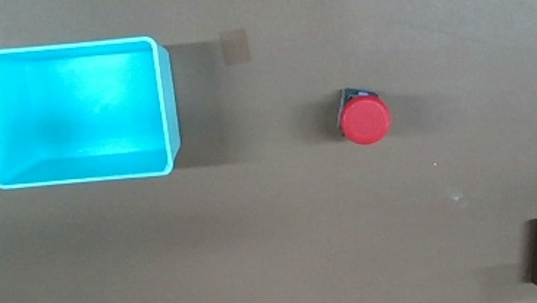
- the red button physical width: 0.039 meters
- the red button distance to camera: 0.436 meters
